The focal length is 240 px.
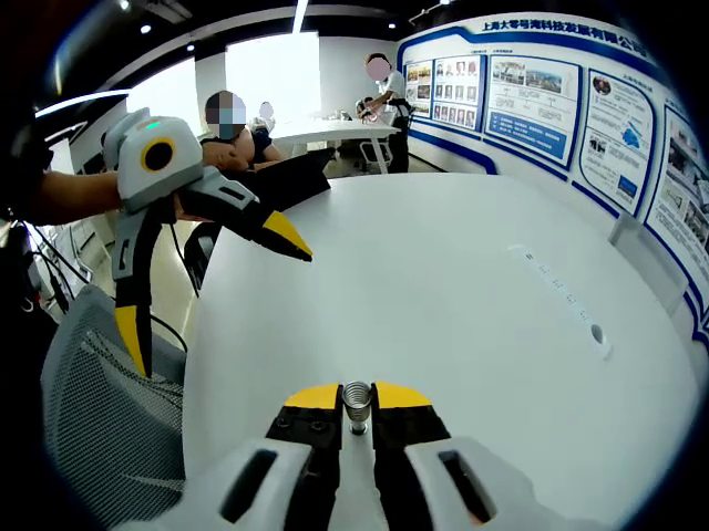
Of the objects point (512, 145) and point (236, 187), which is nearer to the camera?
point (236, 187)

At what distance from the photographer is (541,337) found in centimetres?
24.0

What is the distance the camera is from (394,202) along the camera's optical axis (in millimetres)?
528

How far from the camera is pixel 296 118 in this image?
3.41 m

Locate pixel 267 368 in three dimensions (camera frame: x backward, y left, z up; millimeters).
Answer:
(-227, 100, -105)

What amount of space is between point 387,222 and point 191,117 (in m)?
4.67

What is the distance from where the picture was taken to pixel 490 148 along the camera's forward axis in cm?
209.1

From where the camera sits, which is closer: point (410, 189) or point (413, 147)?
point (410, 189)

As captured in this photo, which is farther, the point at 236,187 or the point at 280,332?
the point at 280,332

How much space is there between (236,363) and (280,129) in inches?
109.43

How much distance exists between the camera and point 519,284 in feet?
1.05

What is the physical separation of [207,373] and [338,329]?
17.1 cm

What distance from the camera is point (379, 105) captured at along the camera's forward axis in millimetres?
1966

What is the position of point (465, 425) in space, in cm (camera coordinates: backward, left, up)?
(-17.5, -10.4, -14.8)

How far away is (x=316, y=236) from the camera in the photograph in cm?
42.1

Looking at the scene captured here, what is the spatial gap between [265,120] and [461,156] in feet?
10.37

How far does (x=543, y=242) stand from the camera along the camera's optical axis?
41.9 centimetres

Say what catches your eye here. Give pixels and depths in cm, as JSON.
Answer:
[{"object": "spring", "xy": [357, 403], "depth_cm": 10.9}]
